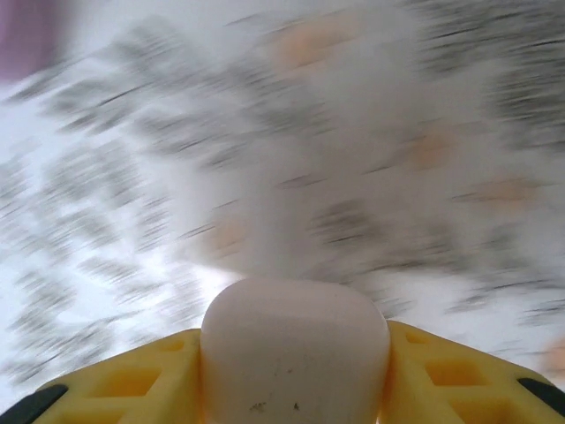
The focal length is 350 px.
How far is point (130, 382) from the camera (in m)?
0.072
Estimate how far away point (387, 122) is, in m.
0.101
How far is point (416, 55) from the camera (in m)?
0.096
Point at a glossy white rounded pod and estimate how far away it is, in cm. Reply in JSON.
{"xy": [295, 351], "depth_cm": 7.3}
